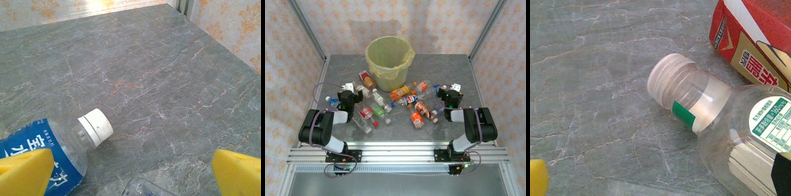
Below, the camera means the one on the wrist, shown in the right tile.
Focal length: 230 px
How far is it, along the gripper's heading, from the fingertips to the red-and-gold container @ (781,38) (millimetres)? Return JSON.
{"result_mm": 83}
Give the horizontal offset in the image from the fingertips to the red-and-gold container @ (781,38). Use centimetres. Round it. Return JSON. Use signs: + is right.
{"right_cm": 8}
